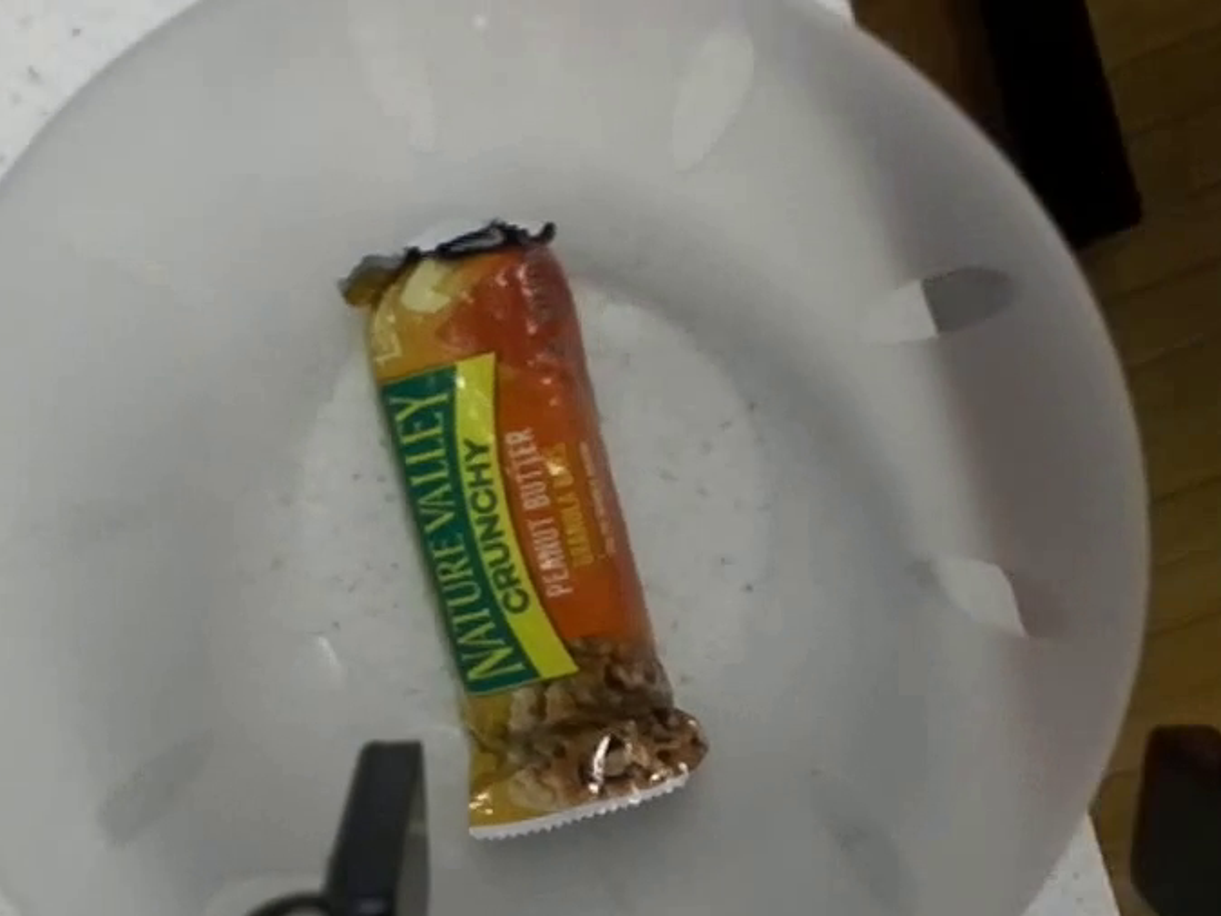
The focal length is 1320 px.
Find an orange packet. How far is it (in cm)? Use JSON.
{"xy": [589, 744], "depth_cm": 26.9}
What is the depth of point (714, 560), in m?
0.29
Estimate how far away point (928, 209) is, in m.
0.21
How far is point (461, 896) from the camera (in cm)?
30.0
